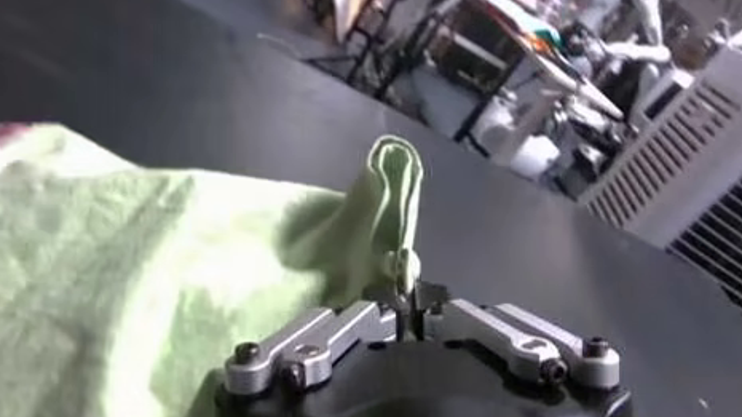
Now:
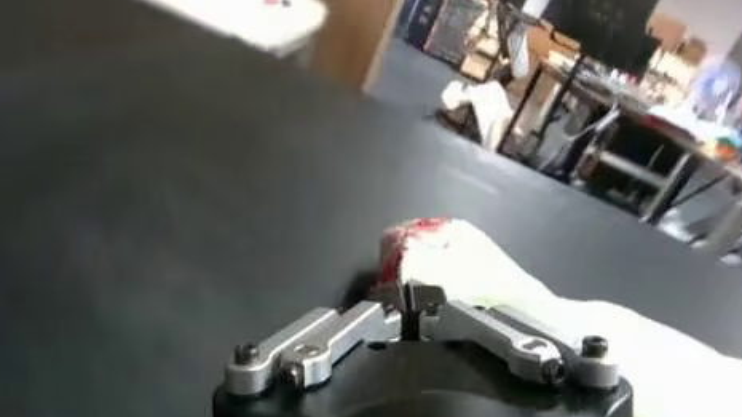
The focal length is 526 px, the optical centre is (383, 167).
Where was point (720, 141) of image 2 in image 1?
[539, 34]
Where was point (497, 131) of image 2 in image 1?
[355, 2]
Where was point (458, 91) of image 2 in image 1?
out of view
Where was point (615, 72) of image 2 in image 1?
out of view
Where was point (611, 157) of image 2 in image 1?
[462, 39]
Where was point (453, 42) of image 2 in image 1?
out of view
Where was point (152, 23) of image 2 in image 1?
out of view
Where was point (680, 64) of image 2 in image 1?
out of view
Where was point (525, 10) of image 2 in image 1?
out of view
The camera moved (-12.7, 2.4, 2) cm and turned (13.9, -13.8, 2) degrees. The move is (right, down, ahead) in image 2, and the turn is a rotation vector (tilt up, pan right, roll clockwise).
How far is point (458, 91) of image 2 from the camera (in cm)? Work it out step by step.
Same point in image 1: out of view, so can't triangulate
Depth by eye ~ 395.6 cm
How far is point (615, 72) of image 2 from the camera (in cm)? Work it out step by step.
Same point in image 1: out of view, so can't triangulate
Depth by eye ~ 389.8 cm
